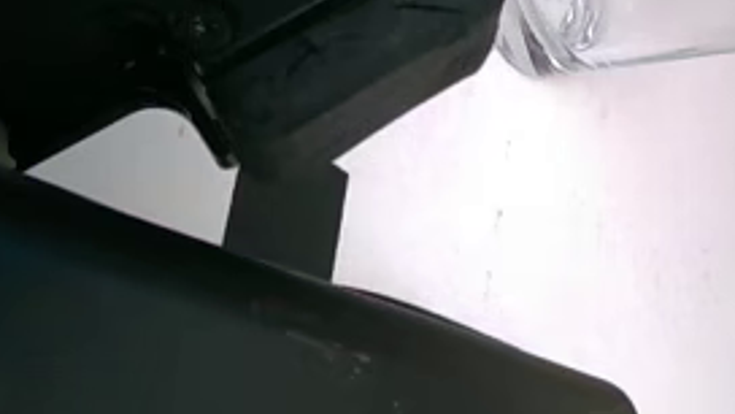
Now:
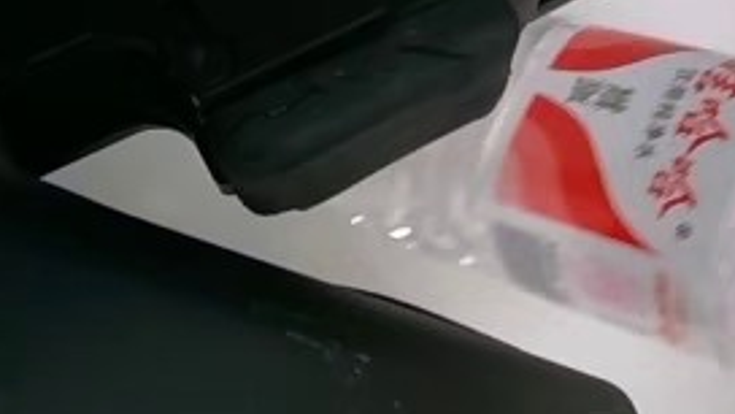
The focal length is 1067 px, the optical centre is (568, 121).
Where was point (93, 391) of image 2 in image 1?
on the gripper
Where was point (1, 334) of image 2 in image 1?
on the gripper
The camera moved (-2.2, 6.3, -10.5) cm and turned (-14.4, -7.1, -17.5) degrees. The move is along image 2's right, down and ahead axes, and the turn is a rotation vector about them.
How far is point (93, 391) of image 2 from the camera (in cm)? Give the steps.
Same point in image 1: it moves with the camera, so can't triangulate
Estimated depth ≈ 5.9 cm
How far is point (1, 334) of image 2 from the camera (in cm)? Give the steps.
Same point in image 1: it moves with the camera, so can't triangulate
Estimated depth ≈ 5.6 cm
